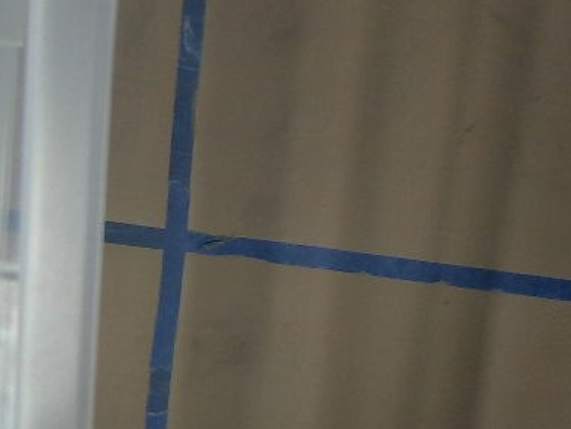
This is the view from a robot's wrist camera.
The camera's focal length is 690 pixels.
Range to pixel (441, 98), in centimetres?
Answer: 29.1 cm
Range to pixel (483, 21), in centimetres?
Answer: 28.5 cm
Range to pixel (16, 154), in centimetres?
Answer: 29.0 cm
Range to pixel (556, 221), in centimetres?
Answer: 29.7 cm
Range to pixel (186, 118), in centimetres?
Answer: 29.9 cm
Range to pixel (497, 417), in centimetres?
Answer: 31.3 cm
